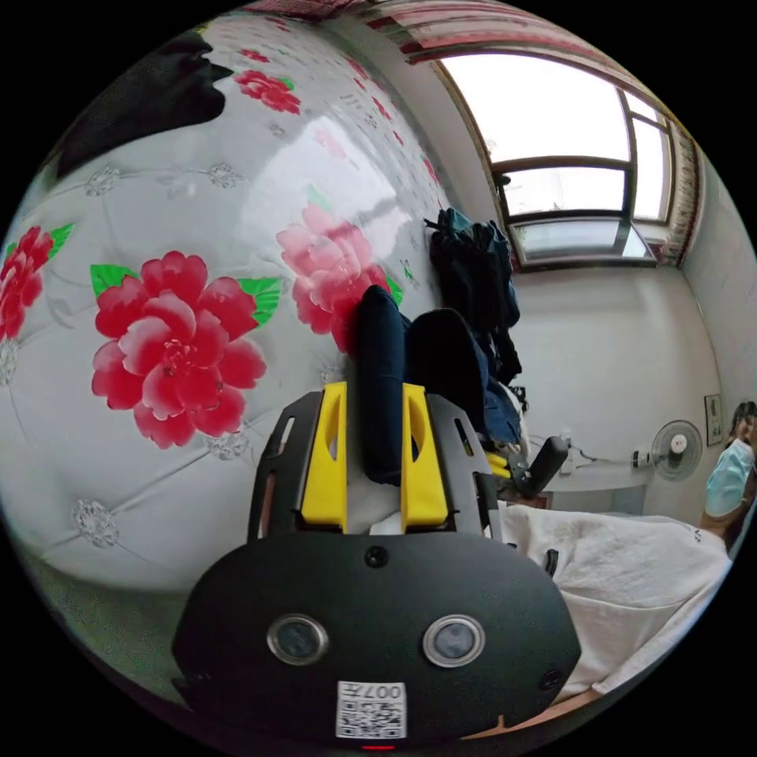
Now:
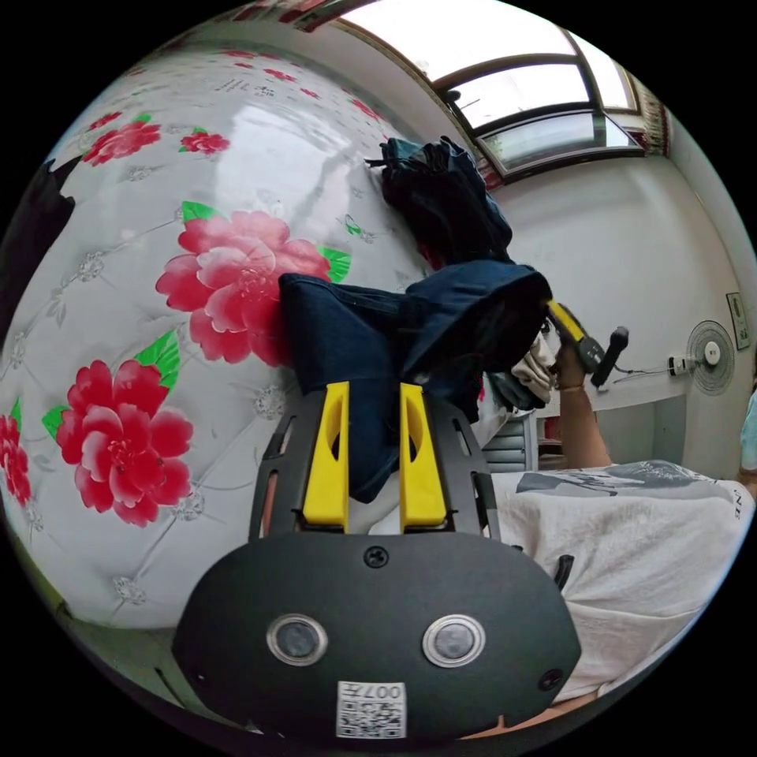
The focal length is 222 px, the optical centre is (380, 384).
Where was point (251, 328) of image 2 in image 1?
[334, 313]
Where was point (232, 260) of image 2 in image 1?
[334, 254]
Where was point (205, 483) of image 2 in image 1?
[255, 427]
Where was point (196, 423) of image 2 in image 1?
[269, 366]
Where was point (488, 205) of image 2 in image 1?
[508, 289]
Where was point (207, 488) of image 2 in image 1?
[256, 433]
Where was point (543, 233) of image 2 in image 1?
[541, 323]
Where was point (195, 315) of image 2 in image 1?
[299, 279]
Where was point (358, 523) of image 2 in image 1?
[358, 523]
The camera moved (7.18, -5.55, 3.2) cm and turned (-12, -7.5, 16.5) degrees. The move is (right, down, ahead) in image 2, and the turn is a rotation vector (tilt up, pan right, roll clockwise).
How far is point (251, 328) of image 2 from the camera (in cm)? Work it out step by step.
Match in image 1: (334, 313)
Lens distortion: too large to triangulate
Estimated depth ≈ 17.8 cm
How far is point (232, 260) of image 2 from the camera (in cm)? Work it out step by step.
Match in image 1: (334, 254)
Lens distortion: too large to triangulate
Estimated depth ≈ 16.7 cm
